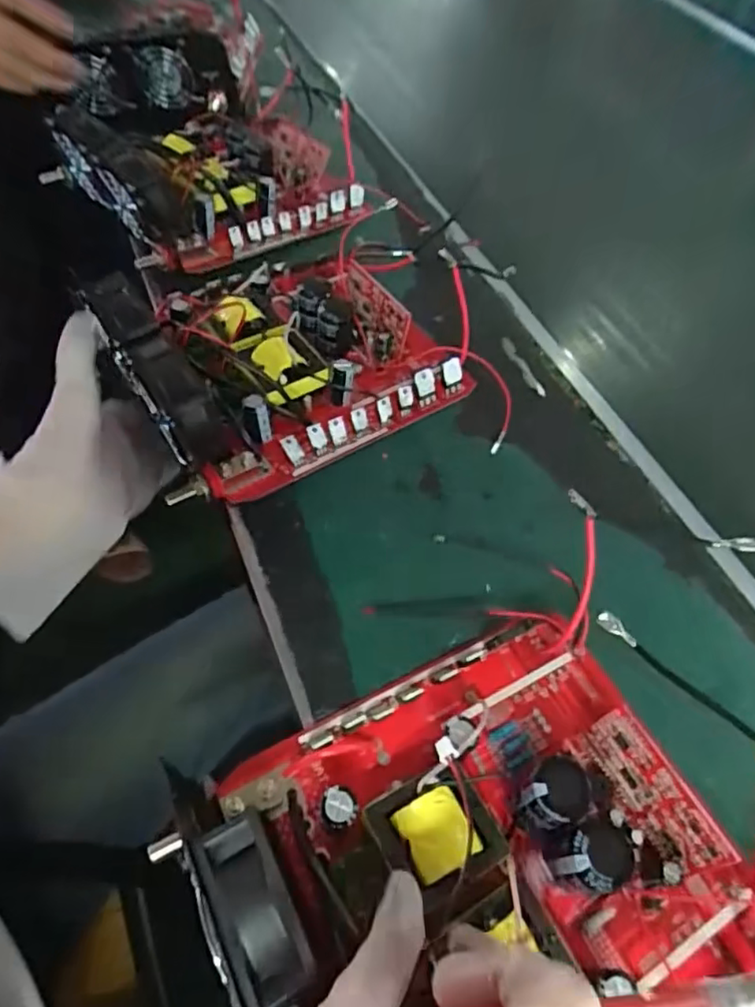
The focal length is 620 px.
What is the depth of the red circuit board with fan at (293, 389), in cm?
40.9
